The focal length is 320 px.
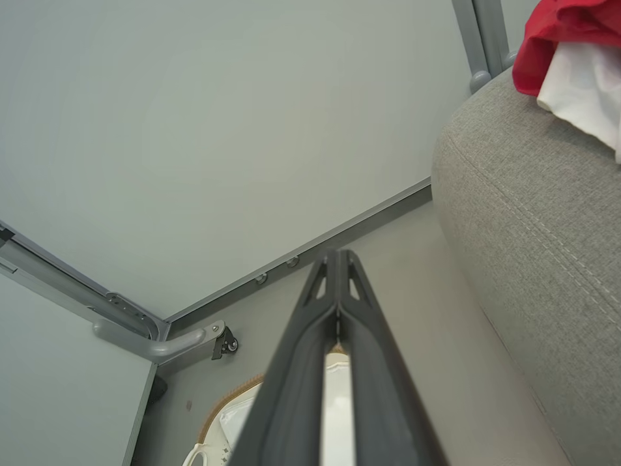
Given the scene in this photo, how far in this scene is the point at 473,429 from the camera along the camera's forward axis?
418 mm

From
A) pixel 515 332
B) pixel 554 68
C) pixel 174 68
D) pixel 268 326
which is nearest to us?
pixel 554 68

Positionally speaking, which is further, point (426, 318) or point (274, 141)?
point (274, 141)

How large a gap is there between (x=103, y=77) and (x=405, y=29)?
19.92 inches

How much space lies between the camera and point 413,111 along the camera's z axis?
60.3 cm

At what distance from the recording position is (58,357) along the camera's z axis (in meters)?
0.620

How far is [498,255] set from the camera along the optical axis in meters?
0.251

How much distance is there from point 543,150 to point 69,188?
0.773 m

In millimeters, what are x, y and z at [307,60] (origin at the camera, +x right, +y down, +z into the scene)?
(-5, -293, 537)

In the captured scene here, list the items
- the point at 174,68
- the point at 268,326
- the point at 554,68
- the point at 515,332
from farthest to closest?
the point at 268,326, the point at 174,68, the point at 515,332, the point at 554,68

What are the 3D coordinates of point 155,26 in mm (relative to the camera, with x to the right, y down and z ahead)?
(-238, -318, 489)

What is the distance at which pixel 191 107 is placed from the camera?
1.864 feet

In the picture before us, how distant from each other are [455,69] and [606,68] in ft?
1.433

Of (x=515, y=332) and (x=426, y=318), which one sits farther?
(x=426, y=318)

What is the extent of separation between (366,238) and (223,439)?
505 mm

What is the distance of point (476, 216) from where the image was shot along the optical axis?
27.9 cm

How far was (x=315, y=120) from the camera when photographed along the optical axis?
0.602 metres

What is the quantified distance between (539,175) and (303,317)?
0.234 m

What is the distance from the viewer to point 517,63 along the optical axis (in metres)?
0.237

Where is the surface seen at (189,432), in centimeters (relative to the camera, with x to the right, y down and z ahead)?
(-26.4, 43.6, 69.9)

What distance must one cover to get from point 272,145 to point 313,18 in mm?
224

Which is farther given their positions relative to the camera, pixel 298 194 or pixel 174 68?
pixel 298 194

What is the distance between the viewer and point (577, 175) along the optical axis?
20.1 centimetres
